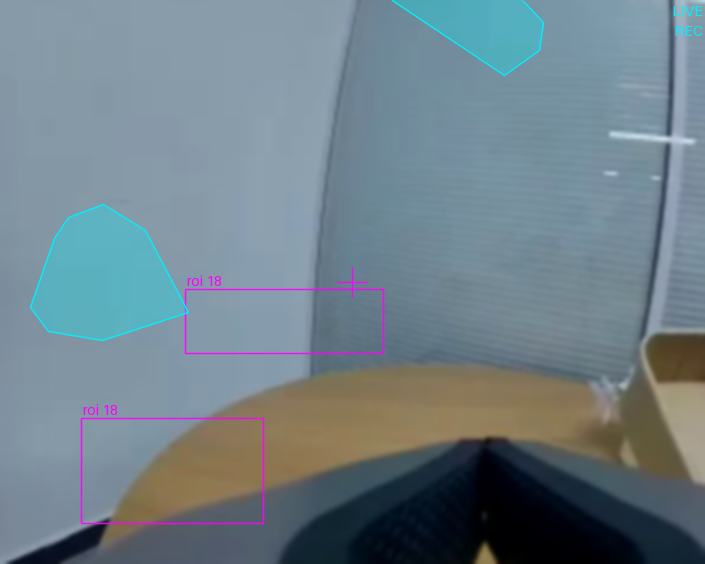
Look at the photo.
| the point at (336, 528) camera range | 6 cm. |
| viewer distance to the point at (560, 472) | 7 cm. |
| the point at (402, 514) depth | 7 cm. |
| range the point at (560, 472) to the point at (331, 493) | 6 cm. |
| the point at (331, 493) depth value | 8 cm. |
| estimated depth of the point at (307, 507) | 8 cm. |
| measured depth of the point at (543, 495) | 7 cm. |
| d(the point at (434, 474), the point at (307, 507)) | 3 cm. |
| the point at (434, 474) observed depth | 8 cm. |
